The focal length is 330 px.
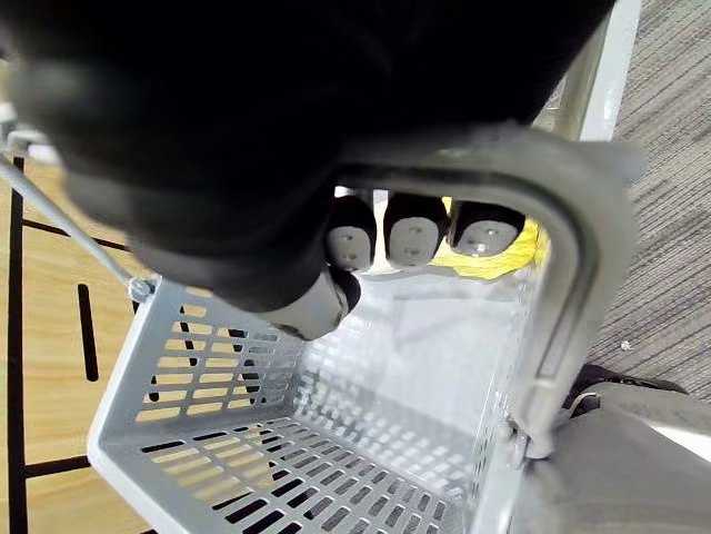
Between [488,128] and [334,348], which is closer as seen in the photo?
[488,128]

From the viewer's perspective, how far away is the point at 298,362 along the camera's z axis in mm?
390

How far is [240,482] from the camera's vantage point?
0.26 metres

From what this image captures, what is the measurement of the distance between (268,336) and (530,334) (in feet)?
0.96

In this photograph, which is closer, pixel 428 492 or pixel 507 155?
pixel 507 155

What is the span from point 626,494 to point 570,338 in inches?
4.44

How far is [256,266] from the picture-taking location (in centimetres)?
6.9

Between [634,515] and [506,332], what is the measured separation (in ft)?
0.61

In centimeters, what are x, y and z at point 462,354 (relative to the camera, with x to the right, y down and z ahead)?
(11.0, 7.0, 31.7)

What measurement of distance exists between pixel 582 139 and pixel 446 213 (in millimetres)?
64

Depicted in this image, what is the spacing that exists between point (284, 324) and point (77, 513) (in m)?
0.49

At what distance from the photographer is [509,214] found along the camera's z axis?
7.9 centimetres

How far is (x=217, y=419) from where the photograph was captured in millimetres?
312

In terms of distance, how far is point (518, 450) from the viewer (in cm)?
12.6

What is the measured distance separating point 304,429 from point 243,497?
124 mm

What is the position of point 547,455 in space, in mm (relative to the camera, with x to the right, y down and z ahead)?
(83, 73, 139)

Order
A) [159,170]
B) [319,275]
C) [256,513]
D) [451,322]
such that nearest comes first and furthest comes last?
1. [159,170]
2. [319,275]
3. [256,513]
4. [451,322]

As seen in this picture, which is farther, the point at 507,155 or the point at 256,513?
the point at 256,513

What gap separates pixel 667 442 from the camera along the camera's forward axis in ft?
0.62

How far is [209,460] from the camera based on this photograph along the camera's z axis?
268 millimetres

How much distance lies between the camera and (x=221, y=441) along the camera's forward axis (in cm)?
29.9

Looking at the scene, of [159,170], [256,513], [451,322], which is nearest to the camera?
[159,170]

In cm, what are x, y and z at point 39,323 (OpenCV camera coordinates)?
(-43.5, 6.1, 47.2)
